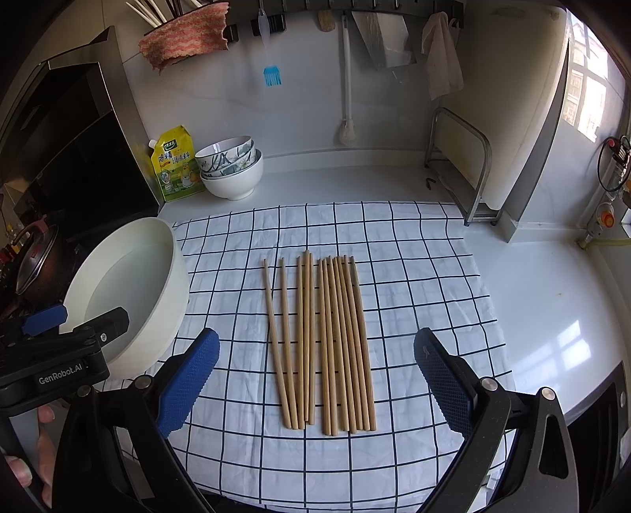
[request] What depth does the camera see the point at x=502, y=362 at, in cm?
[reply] 23.1 cm
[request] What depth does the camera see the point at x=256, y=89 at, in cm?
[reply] 38.7 cm
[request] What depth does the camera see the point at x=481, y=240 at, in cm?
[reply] 36.1 cm
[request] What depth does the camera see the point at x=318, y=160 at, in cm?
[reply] 52.0 cm
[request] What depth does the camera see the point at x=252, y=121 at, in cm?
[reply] 44.5 cm
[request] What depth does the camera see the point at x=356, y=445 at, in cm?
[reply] 20.5 cm
